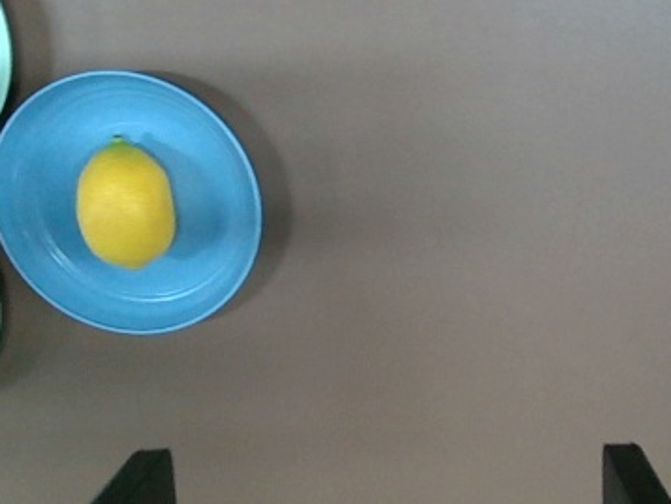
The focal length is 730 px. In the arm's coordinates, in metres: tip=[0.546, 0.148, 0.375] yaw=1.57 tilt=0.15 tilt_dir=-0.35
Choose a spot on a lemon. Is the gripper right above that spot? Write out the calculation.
Lemon: pixel (123, 192)
Going straight down, the gripper lands at: (444, 141)
Offset right in the picture: about -0.212 m
Offset up in the picture: about -0.021 m
Picture right, in the arm's axes = (cos(yaw), sin(yaw)) = (cos(1.57), sin(1.57)) = (0.001, 1.000)
Picture up, in the arm's axes = (-sin(yaw), cos(yaw)) = (-1.000, 0.001)
Move = offset right * picture right + offset up * picture up = -0.212 * (0.001, 1.000) + (-0.021) * (-1.000, 0.001) = (0.021, -0.212) m
Goal = tip + move = (0.546, 0.148) + (0.021, -0.212) = (0.567, -0.064) m
Length of the move = sqrt(0.021^2 + (-0.212)^2) = 0.213 m
Lined up (within 0.02 m)? 0.213 >= 0.02, so no
